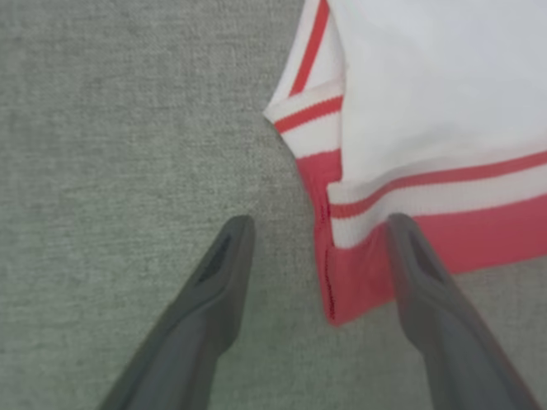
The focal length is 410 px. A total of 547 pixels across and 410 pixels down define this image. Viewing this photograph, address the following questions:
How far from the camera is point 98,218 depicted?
0.377 ft

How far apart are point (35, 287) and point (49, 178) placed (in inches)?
1.13

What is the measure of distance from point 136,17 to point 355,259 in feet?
0.308

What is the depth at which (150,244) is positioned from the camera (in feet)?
0.374

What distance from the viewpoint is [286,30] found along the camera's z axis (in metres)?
0.119

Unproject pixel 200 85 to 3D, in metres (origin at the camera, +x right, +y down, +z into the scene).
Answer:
(-0.021, -0.034, 0.118)

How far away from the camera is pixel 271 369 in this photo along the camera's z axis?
0.367 feet

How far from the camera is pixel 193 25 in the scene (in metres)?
0.121

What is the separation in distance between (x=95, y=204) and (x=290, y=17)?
76 mm

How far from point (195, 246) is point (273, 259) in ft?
0.070

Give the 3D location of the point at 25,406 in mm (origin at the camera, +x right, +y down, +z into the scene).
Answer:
(-63, 52, 112)

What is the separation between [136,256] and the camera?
0.374 ft

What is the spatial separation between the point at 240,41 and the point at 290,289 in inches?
2.87

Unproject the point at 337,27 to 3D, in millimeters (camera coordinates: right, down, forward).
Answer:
(18, -52, 115)

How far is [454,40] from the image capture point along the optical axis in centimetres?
11.2

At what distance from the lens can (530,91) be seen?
0.109 m

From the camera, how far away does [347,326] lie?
11.1 centimetres

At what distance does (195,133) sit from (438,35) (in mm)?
76
